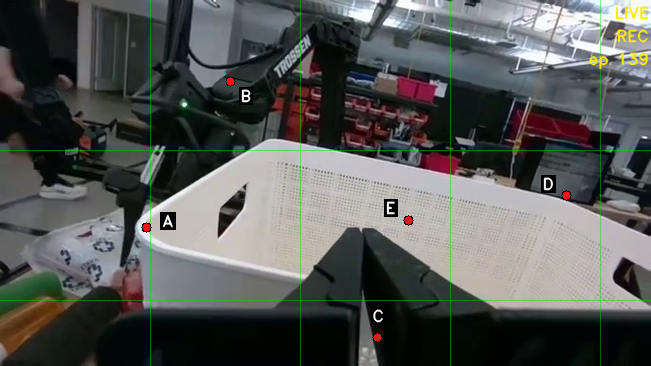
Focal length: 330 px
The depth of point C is 82 mm.
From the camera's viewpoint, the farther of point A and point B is point B.
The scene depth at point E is 397 mm.
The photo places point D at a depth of 2275 mm.
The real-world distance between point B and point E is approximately 299 mm.
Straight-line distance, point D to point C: 2747 mm.
